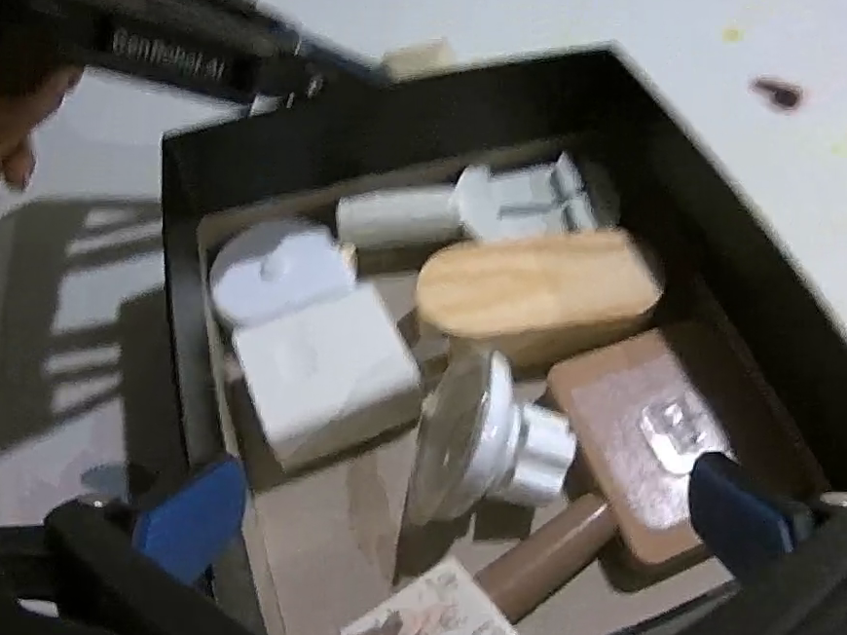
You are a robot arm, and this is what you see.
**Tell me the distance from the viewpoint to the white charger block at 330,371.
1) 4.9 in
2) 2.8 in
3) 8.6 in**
3

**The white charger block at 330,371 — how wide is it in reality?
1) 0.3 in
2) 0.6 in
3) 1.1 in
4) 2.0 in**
4

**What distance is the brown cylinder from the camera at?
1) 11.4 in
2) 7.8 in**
2

